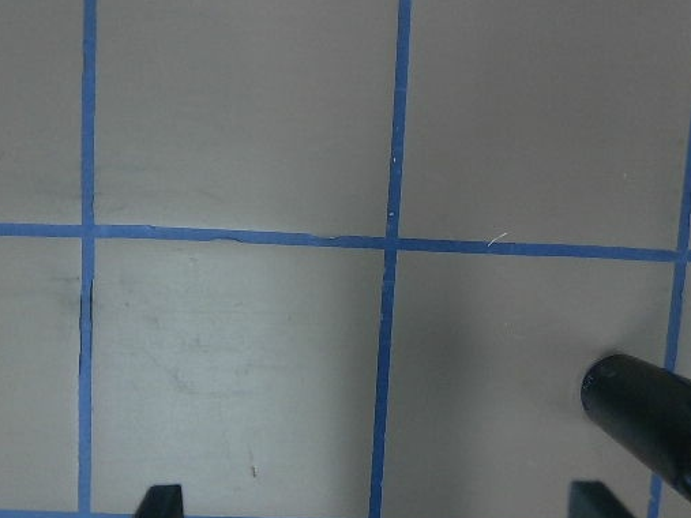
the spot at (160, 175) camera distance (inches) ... 19
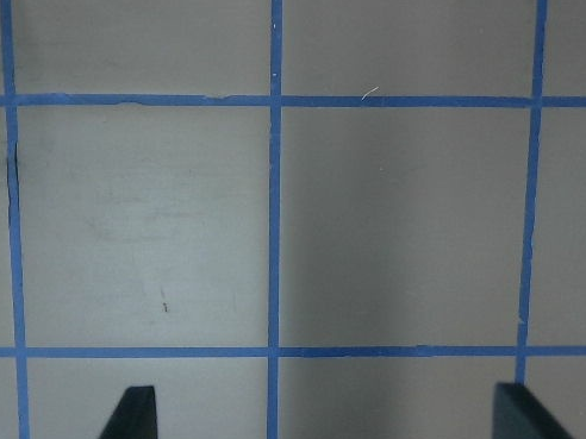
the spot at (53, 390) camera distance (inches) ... 21
